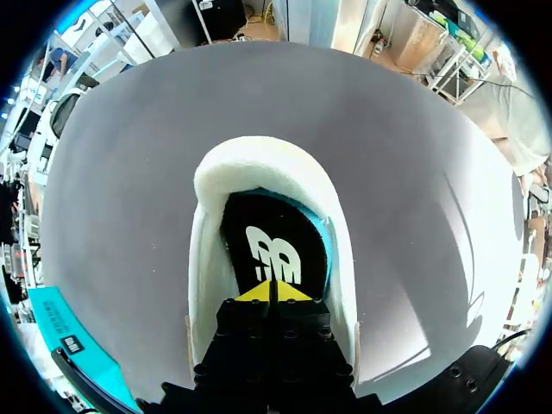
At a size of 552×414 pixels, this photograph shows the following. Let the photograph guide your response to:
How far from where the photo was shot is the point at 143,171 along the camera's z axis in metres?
0.187

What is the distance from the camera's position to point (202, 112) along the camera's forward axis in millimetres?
190

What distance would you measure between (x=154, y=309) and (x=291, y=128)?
0.265 m

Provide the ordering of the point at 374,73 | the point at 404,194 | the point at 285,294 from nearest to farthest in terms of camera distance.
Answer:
the point at 285,294 → the point at 404,194 → the point at 374,73

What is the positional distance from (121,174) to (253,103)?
0.690 feet

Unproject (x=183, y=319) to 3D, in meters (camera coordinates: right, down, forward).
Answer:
(-0.103, 0.123, 0.162)

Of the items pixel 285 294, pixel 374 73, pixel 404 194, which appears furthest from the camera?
pixel 374 73

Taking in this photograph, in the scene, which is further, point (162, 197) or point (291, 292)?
point (162, 197)

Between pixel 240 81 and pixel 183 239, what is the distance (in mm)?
207

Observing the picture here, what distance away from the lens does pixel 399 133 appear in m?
0.170

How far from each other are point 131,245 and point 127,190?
7.5cm

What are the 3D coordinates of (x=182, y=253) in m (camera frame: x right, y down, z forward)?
(-0.096, 0.044, 0.171)

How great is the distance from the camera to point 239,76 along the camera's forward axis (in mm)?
194

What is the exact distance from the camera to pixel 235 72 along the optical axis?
7.71 inches

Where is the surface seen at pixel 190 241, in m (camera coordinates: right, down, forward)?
(-0.086, 0.031, 0.172)

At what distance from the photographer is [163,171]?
184 mm

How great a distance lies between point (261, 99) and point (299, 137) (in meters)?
0.070

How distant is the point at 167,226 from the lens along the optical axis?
17.6 cm

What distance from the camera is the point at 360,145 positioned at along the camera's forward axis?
0.563ft

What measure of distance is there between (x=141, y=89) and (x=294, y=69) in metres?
0.281

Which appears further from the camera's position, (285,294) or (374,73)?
(374,73)

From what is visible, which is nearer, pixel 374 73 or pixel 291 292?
pixel 291 292

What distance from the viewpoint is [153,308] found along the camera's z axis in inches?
6.52
